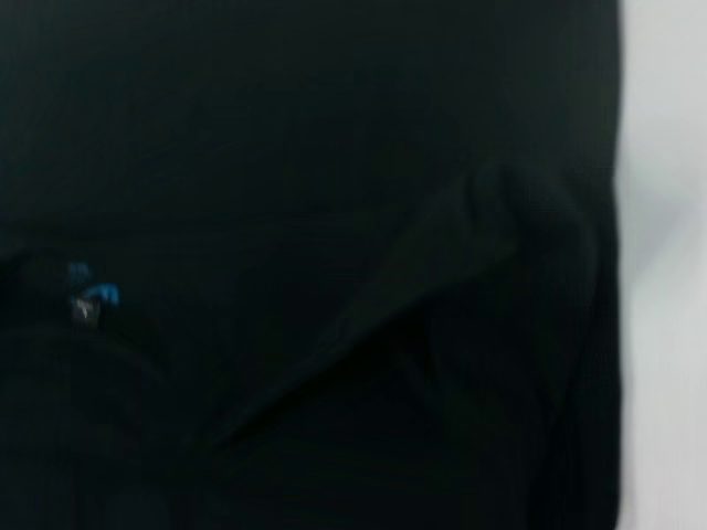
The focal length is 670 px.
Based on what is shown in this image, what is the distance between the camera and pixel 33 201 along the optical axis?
1.368 feet

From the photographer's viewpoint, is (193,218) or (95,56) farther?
(95,56)

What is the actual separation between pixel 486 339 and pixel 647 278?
64 millimetres

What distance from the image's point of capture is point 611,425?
0.781 ft

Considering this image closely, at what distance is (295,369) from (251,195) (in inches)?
3.95

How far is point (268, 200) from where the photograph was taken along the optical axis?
34.1cm

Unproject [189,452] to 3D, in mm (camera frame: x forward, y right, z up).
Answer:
(303, -77, -84)

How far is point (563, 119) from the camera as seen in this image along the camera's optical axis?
0.955 feet

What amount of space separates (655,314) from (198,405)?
19.9cm

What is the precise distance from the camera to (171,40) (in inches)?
16.62

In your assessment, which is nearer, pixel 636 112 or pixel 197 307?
pixel 636 112

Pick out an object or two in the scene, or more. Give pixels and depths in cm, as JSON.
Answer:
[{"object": "shirt", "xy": [310, 221], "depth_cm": 32.6}, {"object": "label", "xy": [94, 292], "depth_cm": 36.5}]

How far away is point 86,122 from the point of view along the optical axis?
0.42m

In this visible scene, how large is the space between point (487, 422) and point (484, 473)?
18 millimetres

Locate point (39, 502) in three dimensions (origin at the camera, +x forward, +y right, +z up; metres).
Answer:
(0.327, -0.155, -0.115)

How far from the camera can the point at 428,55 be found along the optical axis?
33.5cm

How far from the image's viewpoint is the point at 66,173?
1.360 feet

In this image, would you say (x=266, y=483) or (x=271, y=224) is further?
(x=271, y=224)
